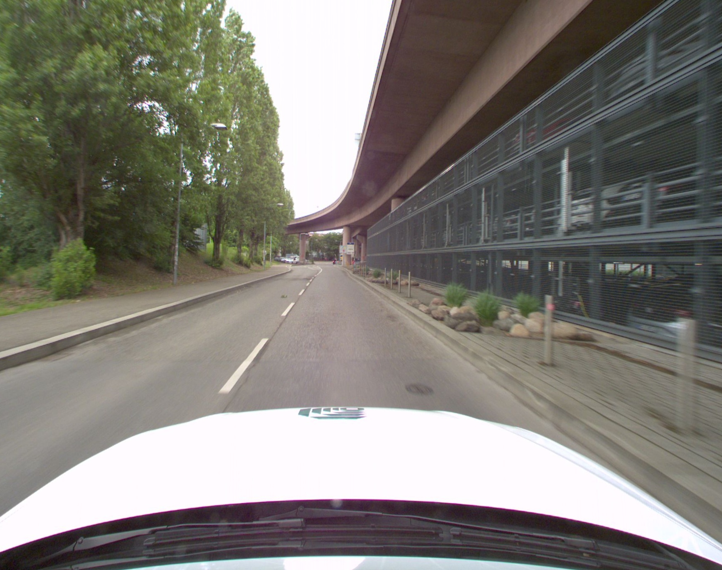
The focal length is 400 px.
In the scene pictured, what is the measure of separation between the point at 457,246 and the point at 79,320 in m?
14.7

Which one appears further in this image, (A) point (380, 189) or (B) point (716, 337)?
(A) point (380, 189)

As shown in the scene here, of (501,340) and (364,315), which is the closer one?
(501,340)

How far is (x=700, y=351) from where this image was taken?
6.70 meters

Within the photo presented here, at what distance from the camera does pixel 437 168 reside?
1178 inches

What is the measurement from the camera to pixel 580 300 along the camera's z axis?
31.6ft

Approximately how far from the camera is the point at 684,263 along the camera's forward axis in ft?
22.7

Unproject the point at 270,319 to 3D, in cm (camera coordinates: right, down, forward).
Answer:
(-231, 84, 1003)

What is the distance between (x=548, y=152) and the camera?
35.5 feet

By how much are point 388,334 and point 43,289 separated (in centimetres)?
1274

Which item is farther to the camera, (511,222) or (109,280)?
(109,280)

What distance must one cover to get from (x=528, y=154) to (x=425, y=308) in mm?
5507

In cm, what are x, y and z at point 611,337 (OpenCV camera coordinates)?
(481, 98, 841)

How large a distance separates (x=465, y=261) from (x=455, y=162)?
4764 millimetres

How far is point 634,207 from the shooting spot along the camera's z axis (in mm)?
7892

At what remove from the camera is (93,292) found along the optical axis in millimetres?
14290

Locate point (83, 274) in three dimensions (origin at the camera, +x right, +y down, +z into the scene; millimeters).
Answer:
(-9491, -351, 12969)

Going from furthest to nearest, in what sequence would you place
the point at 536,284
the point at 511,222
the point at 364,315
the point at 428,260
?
the point at 428,260, the point at 511,222, the point at 536,284, the point at 364,315

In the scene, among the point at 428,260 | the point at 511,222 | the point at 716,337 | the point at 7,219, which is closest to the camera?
the point at 716,337

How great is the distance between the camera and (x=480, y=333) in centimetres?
757

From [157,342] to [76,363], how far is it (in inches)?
60.7

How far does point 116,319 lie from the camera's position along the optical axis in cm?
841

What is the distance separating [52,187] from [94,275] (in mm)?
3514
